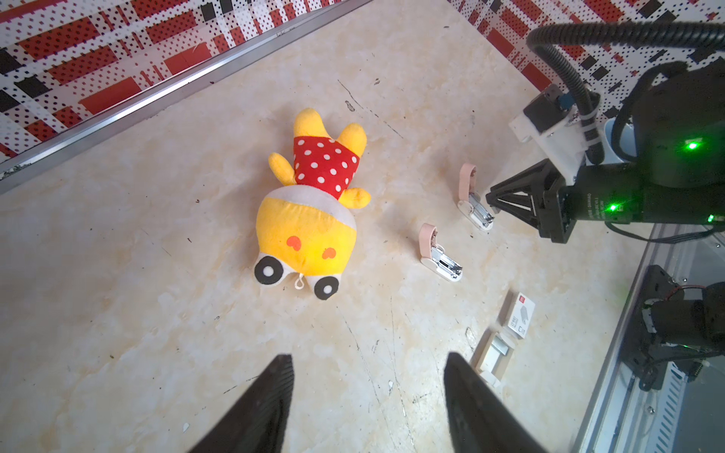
Using pixel coordinates with the origin at the top-left corner, does the plush toy at <310, 219> have a larger x value than the box sleeve at <521, 315>? no
If the camera pans left, will the open white tray at <486, 362> drift toward the middle of the frame? no
Taking the top-left corner as the origin, which would have the minimum y pixel coordinate, the plush toy at <310, 219> or the box sleeve at <521, 315>? the plush toy
To push the plush toy at <310, 219> closer to the spare strip at <500, 344>, which way in the camera image should the gripper shove it, right or left? right
